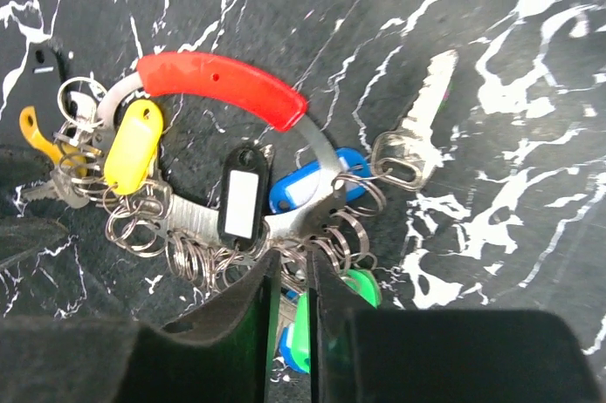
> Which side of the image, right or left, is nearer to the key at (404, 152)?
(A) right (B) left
A
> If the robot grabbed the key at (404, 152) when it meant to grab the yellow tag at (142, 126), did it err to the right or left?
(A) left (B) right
B
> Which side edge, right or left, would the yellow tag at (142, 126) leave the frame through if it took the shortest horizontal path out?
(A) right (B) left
B
